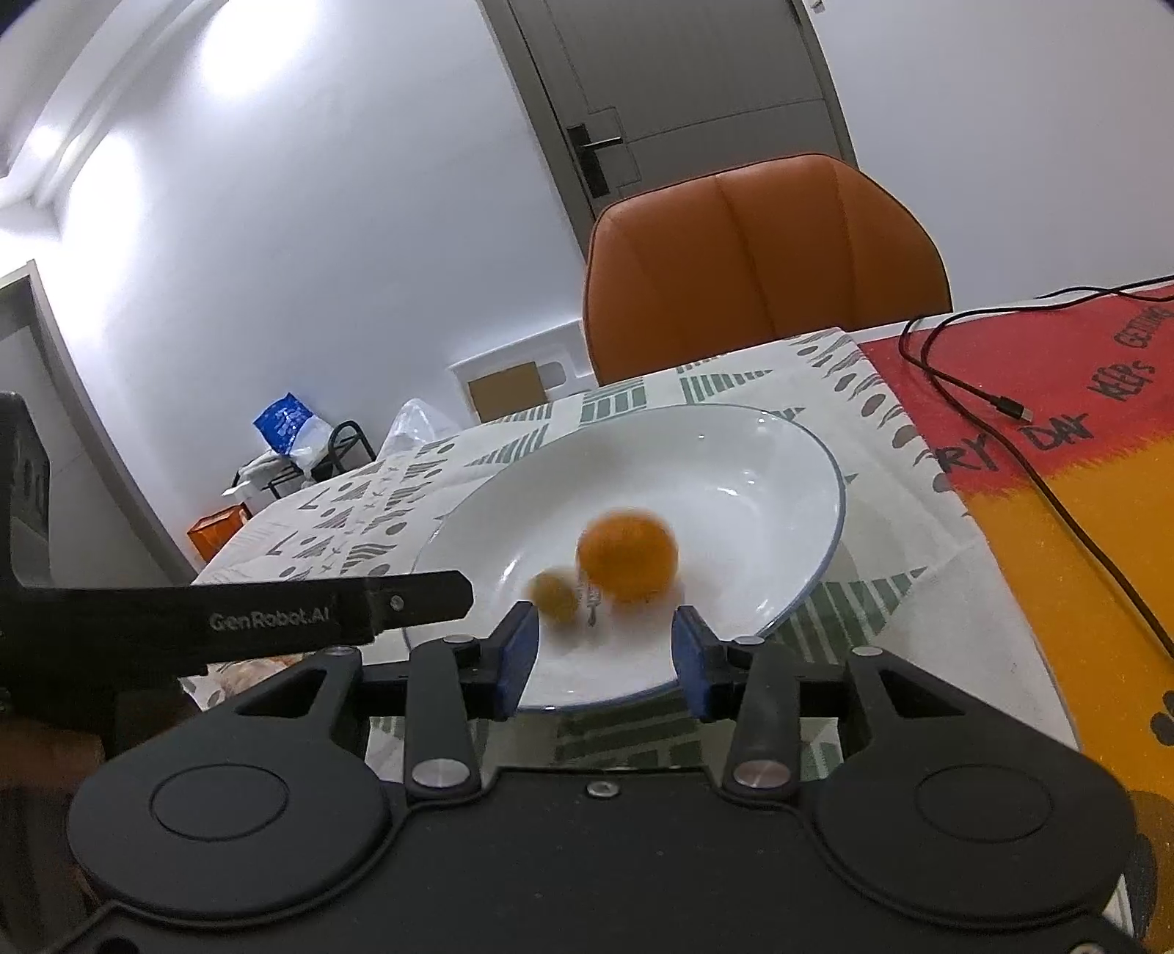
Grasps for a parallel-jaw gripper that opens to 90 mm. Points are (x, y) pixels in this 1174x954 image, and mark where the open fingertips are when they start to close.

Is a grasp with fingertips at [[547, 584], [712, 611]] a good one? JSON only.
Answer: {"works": false, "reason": "slips"}

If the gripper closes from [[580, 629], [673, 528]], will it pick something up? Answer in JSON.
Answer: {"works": true}

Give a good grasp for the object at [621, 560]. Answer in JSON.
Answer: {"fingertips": [[561, 567], [725, 581]]}

